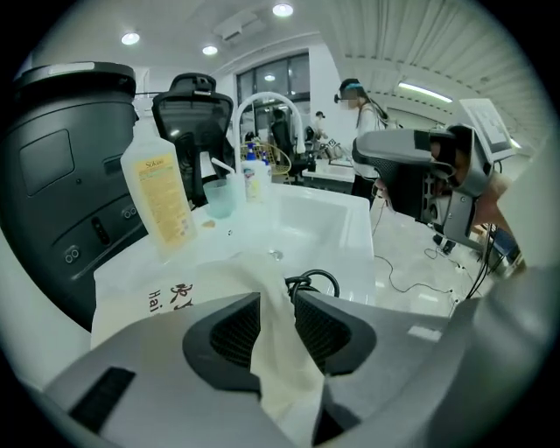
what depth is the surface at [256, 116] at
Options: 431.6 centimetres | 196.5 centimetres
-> 431.6 centimetres
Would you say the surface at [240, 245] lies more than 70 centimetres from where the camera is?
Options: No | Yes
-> No
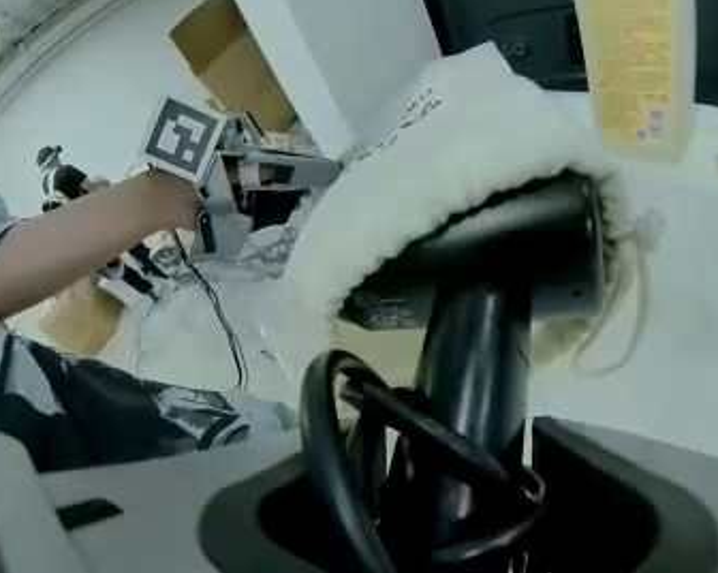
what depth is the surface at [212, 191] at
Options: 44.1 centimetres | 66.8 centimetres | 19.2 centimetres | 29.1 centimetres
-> 29.1 centimetres
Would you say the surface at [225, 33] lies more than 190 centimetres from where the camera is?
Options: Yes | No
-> No
